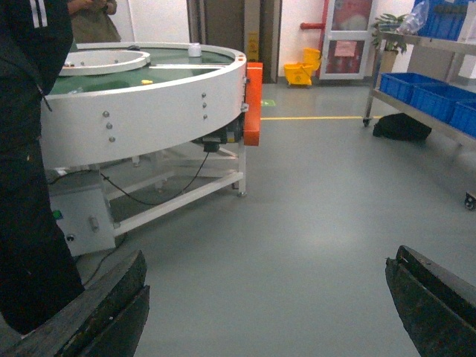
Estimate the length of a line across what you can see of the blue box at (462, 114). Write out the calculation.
Actual span: about 18.4 cm
Endpoints: (462, 102), (462, 131)
Apparent span = 131 - 102 = 29 px
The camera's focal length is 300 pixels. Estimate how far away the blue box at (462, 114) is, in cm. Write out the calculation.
Depth = focal length * actual span / apparent span = 300 * 18.4 / 29 = 190.3 cm
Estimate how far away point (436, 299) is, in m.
0.083
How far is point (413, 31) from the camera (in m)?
2.386
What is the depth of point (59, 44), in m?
0.843
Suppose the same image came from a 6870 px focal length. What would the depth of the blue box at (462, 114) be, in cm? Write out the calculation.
Depth = focal length * actual span / apparent span = 6870 * 18.4 / 29 = 4358.9 cm
